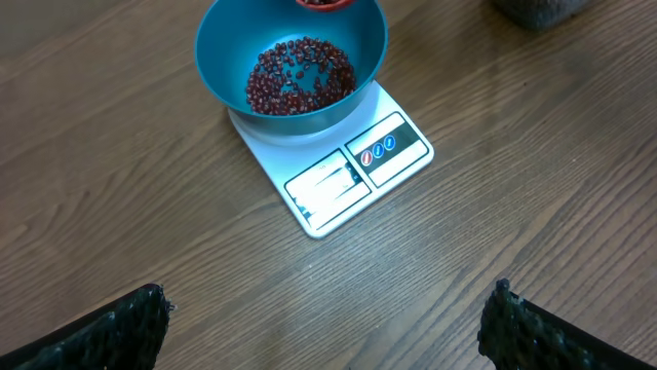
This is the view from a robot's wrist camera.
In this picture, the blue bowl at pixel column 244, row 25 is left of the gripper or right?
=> Left
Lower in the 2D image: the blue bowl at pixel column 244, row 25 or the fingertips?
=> The fingertips
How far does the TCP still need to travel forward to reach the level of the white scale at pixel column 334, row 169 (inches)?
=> About 9 inches
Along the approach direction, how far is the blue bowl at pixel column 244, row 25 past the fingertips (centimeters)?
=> About 30 centimeters
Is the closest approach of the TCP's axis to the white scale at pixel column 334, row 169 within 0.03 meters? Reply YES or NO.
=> NO
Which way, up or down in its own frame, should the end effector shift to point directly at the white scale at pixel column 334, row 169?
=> Down
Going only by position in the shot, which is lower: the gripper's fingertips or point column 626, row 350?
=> Point column 626, row 350
